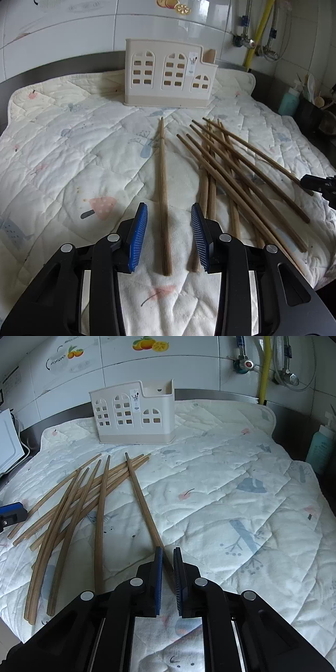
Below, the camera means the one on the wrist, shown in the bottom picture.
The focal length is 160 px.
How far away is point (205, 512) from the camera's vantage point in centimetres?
16.8

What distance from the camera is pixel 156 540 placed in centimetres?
14.4

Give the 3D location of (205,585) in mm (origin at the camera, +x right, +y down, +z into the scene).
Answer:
(19, 41, 73)

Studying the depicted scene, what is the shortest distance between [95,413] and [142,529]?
321 millimetres

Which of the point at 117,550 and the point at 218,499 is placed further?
the point at 218,499

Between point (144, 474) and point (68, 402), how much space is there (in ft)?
1.520

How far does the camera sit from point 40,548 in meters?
0.132

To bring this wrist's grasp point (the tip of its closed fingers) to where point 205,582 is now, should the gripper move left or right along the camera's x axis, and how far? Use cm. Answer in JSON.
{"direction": "right", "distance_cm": 2.0}

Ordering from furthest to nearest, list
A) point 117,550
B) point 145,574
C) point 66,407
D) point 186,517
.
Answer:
point 66,407 > point 186,517 > point 117,550 > point 145,574

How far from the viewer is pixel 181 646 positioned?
76 mm

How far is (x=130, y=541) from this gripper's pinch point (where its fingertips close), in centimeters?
4.0

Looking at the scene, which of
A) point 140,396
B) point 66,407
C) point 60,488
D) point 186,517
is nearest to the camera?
point 186,517

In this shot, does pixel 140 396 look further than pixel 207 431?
No

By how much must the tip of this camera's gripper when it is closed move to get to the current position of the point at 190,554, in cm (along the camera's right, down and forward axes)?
(2.0, 0.1, 0.5)

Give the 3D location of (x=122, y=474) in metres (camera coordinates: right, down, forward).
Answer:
(-0.068, -0.046, 0.230)

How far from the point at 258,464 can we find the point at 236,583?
0.699 feet

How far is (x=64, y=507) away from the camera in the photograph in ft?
0.580

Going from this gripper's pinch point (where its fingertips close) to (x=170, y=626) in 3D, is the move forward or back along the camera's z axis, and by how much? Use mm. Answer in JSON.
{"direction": "back", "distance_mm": 39}

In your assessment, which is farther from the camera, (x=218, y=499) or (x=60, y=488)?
(x=60, y=488)

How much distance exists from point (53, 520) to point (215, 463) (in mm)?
252

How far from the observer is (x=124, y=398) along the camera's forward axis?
0.261 m

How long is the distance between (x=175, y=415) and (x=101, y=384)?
0.836 feet

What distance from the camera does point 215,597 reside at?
0.208ft

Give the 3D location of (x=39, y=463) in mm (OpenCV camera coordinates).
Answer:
(-367, -123, 337)

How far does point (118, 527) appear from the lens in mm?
159

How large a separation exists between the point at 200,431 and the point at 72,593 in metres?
0.409

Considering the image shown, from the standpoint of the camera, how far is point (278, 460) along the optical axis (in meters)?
0.251
